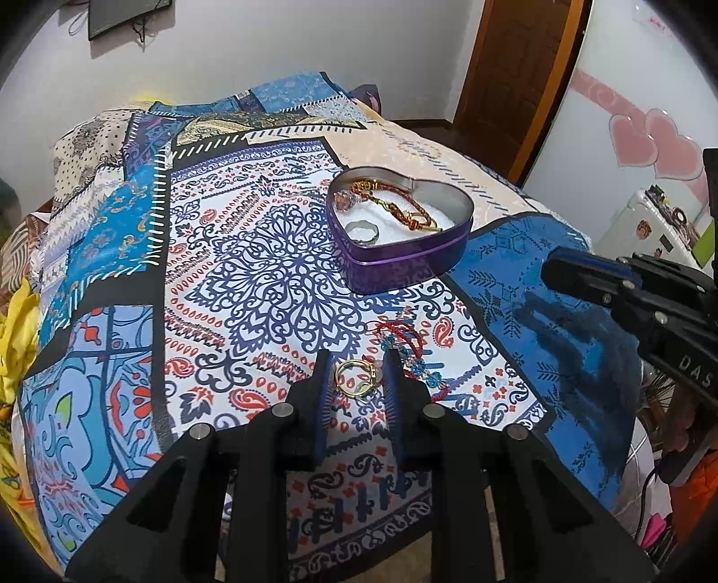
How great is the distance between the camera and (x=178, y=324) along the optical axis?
4.91 inches

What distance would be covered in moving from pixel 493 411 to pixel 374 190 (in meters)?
0.168

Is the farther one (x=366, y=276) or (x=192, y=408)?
(x=366, y=276)

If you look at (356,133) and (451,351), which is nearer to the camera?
(451,351)

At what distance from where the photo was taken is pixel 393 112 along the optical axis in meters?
1.620

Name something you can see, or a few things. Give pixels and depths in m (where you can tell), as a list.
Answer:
- silver ring (362, 231)
- bedspread (251, 269): 0.165 m
- wooden door (521, 76)
- red-gold bracelet (395, 208)
- purple heart-shaped tin (406, 263): 0.149 m

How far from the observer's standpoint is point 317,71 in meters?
1.128

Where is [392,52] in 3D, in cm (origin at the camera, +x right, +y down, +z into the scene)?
(20.4, -144.4, 121.1)

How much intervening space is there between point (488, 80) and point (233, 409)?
85.48 inches

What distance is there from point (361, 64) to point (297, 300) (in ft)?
5.513

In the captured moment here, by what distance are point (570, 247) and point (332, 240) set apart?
0.214 metres

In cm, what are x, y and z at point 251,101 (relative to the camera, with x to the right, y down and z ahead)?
(-28.3, -49.0, 55.7)

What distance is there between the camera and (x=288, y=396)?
0.090 metres

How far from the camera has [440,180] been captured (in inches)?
9.97

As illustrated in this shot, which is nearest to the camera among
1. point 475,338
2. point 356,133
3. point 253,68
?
point 475,338

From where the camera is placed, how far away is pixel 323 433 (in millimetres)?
78

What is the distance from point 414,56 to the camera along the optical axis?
50.68 inches

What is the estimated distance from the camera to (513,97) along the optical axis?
1257 mm
